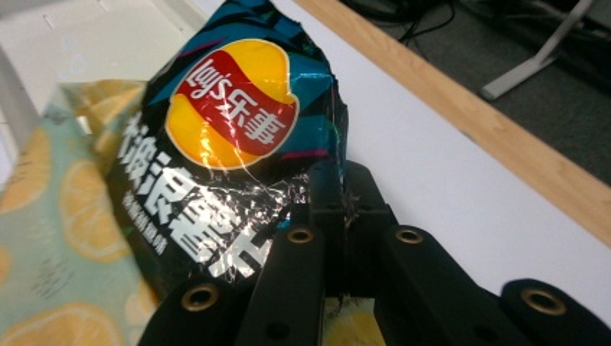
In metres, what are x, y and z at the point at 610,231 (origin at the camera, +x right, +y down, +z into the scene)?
(0.280, 0.054, 0.286)

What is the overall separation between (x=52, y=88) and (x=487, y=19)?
6.102 feet

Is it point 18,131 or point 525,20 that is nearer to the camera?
point 18,131

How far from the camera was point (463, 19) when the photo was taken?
156.3cm

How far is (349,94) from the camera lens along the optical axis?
339mm

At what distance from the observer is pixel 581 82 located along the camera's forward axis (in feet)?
4.446

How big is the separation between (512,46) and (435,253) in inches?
70.57

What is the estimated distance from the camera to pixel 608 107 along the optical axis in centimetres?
128.1

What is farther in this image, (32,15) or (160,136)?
(32,15)

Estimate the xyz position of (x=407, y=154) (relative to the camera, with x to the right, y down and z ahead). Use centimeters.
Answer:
(9.8, -1.7, 30.0)

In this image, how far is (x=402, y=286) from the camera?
0.063 m

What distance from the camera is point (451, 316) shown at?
0.050m

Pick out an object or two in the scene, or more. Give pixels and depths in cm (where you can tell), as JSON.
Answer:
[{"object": "lemon-print cloth bag", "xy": [49, 244]}, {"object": "dark teal chip bag", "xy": [231, 136], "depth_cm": 12.6}]

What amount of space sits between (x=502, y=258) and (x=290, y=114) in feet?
0.740

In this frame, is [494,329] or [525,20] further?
[525,20]

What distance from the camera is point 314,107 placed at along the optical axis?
0.122 metres

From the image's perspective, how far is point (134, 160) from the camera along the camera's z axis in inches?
5.93

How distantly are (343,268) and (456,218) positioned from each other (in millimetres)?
221
